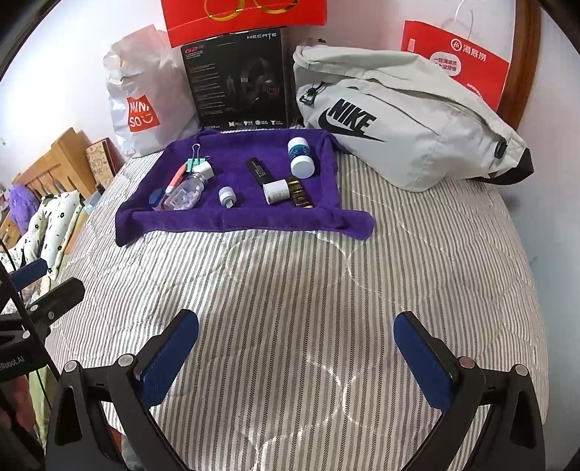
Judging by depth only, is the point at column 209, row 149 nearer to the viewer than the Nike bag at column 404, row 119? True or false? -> false
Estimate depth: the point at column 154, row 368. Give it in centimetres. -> about 6.3 cm
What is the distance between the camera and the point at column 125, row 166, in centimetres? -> about 47.7 cm
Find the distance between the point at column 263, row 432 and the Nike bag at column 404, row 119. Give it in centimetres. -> about 41.7 cm
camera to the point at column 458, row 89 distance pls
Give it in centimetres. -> about 20.1 cm
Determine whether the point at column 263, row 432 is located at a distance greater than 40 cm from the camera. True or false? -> false
